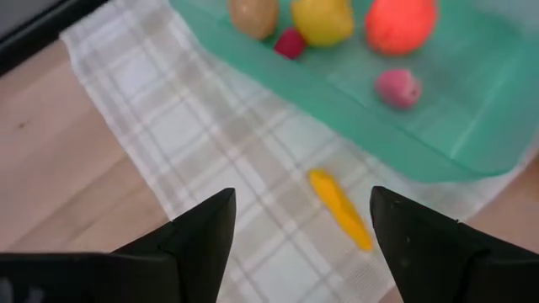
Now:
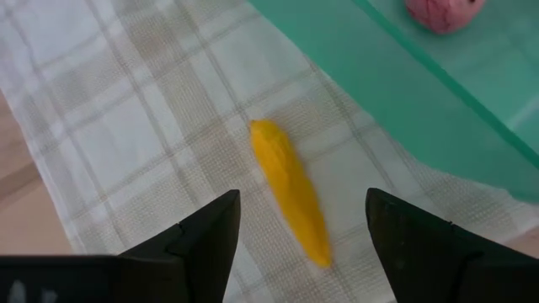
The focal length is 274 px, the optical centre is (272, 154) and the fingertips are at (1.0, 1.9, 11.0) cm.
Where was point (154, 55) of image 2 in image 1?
[240, 141]
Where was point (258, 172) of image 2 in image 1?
[317, 201]
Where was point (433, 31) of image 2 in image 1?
[398, 109]
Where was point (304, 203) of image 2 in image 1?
[350, 214]
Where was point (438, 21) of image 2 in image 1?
[399, 104]
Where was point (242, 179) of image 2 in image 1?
[308, 207]
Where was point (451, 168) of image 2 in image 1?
[430, 178]
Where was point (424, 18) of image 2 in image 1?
[391, 103]
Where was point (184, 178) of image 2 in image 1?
[270, 213]
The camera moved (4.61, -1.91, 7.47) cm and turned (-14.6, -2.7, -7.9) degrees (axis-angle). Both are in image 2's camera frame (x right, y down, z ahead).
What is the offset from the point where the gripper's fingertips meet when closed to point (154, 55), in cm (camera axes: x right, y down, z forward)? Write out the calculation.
In image 1: (240, 141)
Lens distortion: small
Without the rotation = (240, 141) rotated by (14.6, 2.7, 7.9) degrees = (259, 65)
Parallax in x = 259 - 154 = 105 px
Pixels from centre = 259 - 272 = -13 px
Depth = (focal length * move right - pixels from centre * move ahead) / parallax = (274 * 4.61 - (-13) * 7.47) / 105 = (1263.14 - (-97.11)) / 105 = 1360.25 / 105 = 13.0 cm
Right of the camera = (x - centre x) * depth / focal length = (154 - 272) * 13.0 / 274 = -5.6 cm
Down from the camera = (y - centre y) * depth / focal length = (55 - 154) * 13.0 / 274 = -4.7 cm
Offset = (right, down, depth) - fingertips = (-5.6, -4.7, 13.0) - (1.0, 1.9, 11.0) = (-6.6, -6.6, 2.0) cm
Between the fingers? no
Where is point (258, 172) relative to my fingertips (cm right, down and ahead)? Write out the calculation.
In image 1: (317, 201)
Lens distortion: small
Without the rotation = (317, 201) rotated by (14.6, 2.7, 7.9) degrees = (328, 138)
Parallax in x = 328 - 258 = 70 px
Pixels from centre = 328 - 272 = 56 px
Depth = (focal length * move right - pixels from centre * move ahead) / parallax = (274 * 4.61 - 56 * 7.47) / 70 = (1263.14 - 418.32) / 70 = 844.82 / 70 = 12.1 cm
Right of the camera = (x - centre x) * depth / focal length = (258 - 272) * 12.1 / 274 = -0.6 cm
Down from the camera = (y - centre y) * depth / focal length = (172 - 154) * 12.1 / 274 = 0.8 cm
Offset = (right, down, depth) - fingertips = (-0.6, 0.8, 12.1) - (1.0, 1.9, 11.0) = (-1.6, -1.1, 1.1) cm
Between the fingers? maybe
